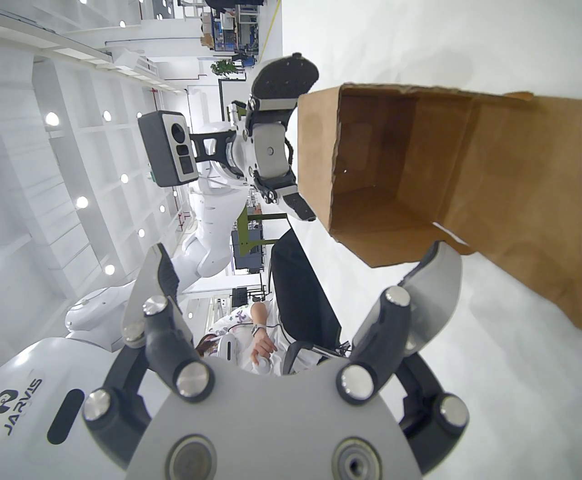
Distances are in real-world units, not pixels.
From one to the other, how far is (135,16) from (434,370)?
7.845 metres

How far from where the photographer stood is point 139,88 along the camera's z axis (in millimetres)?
5309

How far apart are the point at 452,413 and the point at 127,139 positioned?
6.627 metres

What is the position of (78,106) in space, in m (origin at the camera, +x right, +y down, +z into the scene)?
(-3.923, -2.298, 3.797)

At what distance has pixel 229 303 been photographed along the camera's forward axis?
17.029ft

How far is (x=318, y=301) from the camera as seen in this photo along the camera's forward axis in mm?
768

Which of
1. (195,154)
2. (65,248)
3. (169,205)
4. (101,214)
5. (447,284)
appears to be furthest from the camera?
(169,205)

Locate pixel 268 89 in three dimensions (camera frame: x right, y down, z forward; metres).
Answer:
(-0.014, -0.112, 0.173)

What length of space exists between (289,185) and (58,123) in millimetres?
5631

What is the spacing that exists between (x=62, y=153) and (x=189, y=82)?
3.431 meters

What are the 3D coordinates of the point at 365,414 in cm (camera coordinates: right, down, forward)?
(2.0, 4.7, 5.1)

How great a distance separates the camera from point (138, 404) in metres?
0.063

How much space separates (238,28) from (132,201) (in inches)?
172.55

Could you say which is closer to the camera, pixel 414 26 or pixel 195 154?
pixel 414 26

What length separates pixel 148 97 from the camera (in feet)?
18.571

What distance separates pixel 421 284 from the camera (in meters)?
0.075

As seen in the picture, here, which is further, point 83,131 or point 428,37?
point 83,131

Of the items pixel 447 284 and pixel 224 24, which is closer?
pixel 447 284

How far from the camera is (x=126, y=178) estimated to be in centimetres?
494.1

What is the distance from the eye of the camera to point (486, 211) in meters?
0.107

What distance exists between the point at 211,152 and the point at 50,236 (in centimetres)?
507.0

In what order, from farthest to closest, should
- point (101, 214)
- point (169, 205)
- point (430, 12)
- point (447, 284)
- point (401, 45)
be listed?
point (169, 205) → point (101, 214) → point (401, 45) → point (430, 12) → point (447, 284)

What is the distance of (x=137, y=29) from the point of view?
3.921m
